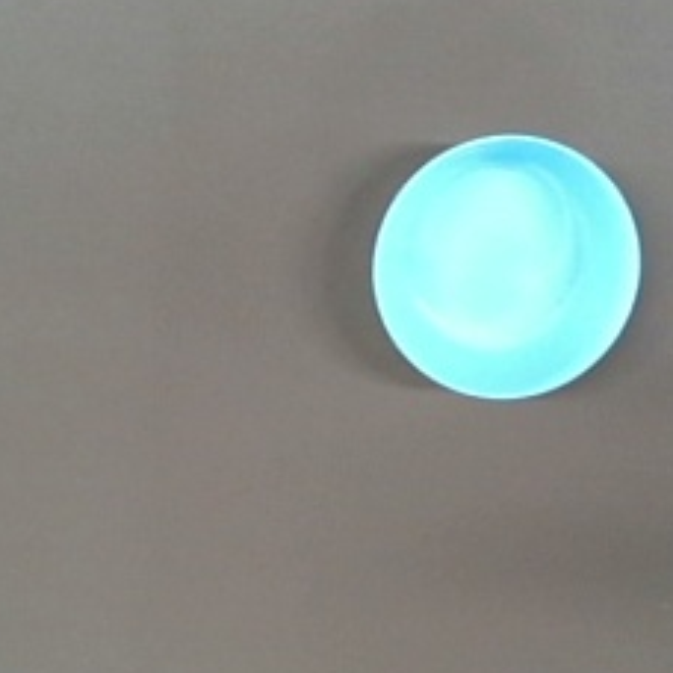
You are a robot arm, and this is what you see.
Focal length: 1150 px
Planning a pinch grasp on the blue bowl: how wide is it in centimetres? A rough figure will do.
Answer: 12
